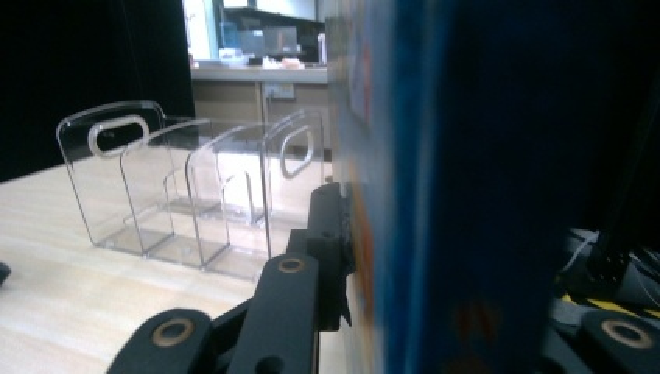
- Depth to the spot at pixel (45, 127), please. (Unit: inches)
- 51.7 inches
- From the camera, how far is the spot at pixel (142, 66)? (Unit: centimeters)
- 153.6 centimeters
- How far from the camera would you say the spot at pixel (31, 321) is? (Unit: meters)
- 0.287 meters
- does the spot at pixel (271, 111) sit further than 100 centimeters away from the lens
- Yes
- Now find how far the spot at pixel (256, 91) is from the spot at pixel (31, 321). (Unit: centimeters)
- 164.6 centimeters
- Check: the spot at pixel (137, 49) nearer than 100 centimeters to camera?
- No
